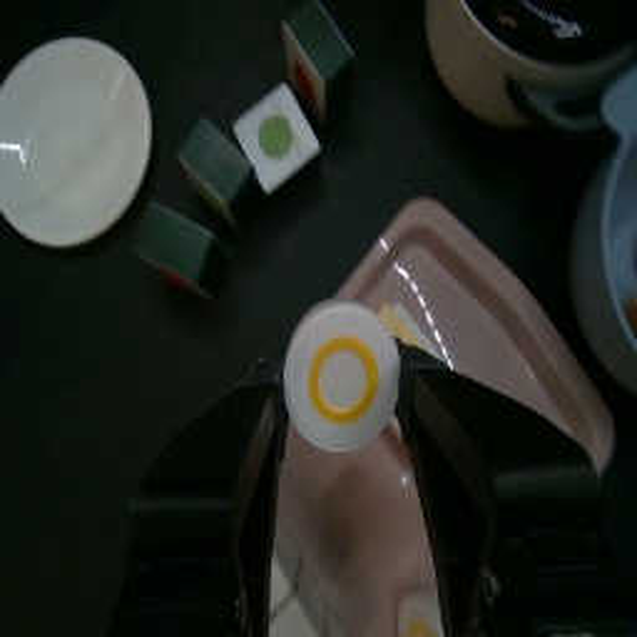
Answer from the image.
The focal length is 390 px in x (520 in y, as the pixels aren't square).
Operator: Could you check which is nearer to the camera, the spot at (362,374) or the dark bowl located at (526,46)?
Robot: The spot at (362,374).
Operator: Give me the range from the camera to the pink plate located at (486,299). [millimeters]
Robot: 220 mm.
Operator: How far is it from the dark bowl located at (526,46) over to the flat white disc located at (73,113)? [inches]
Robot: 10.0 in.
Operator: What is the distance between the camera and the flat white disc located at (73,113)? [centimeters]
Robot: 23.8 cm.
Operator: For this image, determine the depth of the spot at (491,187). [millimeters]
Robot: 234 mm.
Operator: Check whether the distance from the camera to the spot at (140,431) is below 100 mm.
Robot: Nope.
